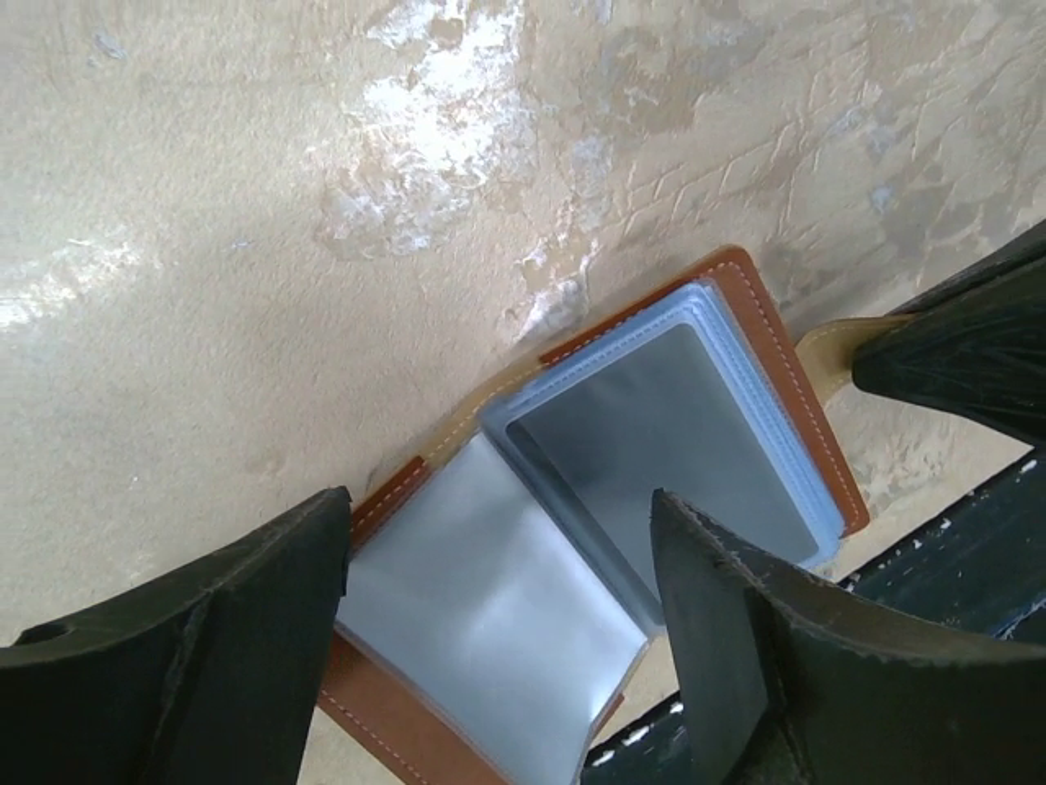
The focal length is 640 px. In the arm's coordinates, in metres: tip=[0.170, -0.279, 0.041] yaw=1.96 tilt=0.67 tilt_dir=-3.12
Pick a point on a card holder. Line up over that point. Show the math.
Card holder: pixel (487, 646)
Spot straight below the gripper: (483, 479)
Error right in the image: about -0.002 m
Error up in the image: about -0.041 m
Image right, in the arm's axes = (cos(yaw), sin(yaw)) = (cos(1.96), sin(1.96)) = (-0.379, 0.925)
Image up, in the arm's axes = (-sin(yaw), cos(yaw)) = (-0.925, -0.379)
Move = error right * image right + error up * image up = -0.002 * (-0.379, 0.925) + (-0.041) * (-0.925, -0.379) = (0.039, 0.014) m
Goal = tip + move = (0.170, -0.279) + (0.039, 0.014) = (0.209, -0.265) m
Length of the move = sqrt(0.039^2 + 0.014^2) = 0.041 m
Already lined up (within 0.02 m)? 0.041 >= 0.02, so no
